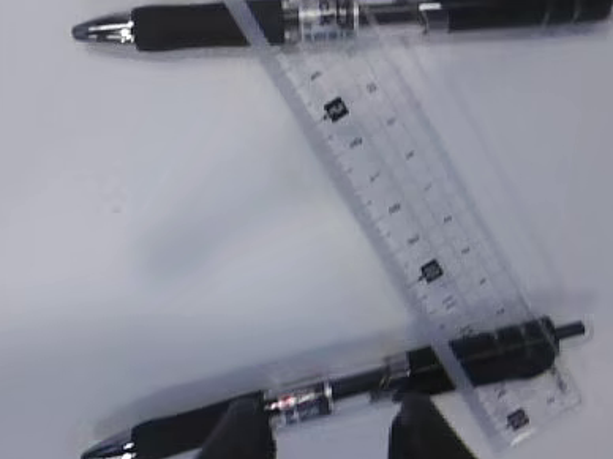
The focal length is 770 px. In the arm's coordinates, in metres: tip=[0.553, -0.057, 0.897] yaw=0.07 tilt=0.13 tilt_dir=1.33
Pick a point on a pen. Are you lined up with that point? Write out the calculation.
Pen: at (337, 385)
Where the gripper would land: (302, 237)
Offset right in the picture ≈ 0.010 m
Offset up in the picture ≈ -0.042 m
Picture right, in the arm's axes = (cos(yaw), sin(yaw)) = (cos(0.07), sin(0.07)) = (0.998, 0.070)
Picture up, in the arm's axes = (-sin(yaw), cos(yaw)) = (-0.070, 0.998)
Move = offset right × picture right + offset up × picture up = 0.010 × (0.998, 0.070) + (-0.042) × (-0.070, 0.998) = (0.013, -0.041) m
Target = tip + move = (0.553, -0.057) + (0.013, -0.041) = (0.566, -0.098) m
Length of the move = √(0.013² + (-0.041)²) = 0.043 m
Lined up (within 0.02 m)? 0.043 ≥ 0.02, so no
